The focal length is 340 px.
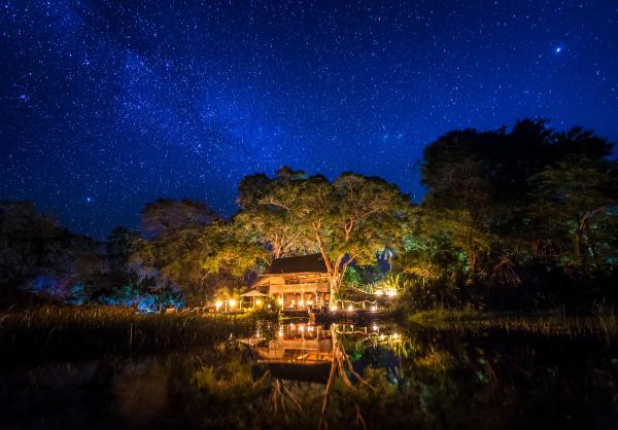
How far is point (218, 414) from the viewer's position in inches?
175

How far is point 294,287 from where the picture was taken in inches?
1152

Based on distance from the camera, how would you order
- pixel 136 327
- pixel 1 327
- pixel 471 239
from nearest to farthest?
pixel 1 327 < pixel 136 327 < pixel 471 239

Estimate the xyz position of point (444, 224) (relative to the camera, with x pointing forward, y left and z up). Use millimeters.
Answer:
(20188, -8038, -581)

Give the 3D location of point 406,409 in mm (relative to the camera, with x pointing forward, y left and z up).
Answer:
(4438, -1270, -2546)

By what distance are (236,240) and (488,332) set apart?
21430 mm

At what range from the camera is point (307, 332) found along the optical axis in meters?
14.7

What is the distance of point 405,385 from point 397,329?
930 cm

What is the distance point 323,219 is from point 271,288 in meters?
8.98

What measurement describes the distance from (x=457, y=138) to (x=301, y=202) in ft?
39.6

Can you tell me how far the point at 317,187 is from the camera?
24609 millimetres

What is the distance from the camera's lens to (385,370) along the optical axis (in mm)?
6684

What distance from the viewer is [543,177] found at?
1975 cm

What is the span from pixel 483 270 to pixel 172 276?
2503 cm

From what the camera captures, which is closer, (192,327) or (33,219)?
(192,327)

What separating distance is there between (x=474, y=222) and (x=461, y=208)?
4.53 ft

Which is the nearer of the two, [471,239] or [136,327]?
[136,327]

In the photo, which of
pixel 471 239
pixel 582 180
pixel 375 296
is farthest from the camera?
pixel 375 296

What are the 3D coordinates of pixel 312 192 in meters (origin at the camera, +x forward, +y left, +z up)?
(24.89, -0.26, 1.62)

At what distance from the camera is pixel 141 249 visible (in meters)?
30.4

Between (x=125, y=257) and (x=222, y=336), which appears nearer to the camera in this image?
(x=222, y=336)

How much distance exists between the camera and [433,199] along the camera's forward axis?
22.2 metres

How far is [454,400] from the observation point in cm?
468
